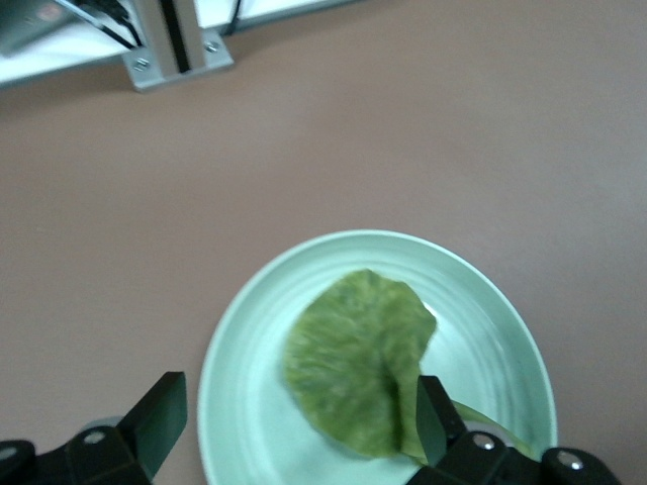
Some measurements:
The hand-frame displacement from the fingertips to the plate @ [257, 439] is 28 mm left, 47 mm down and 44 mm forward.
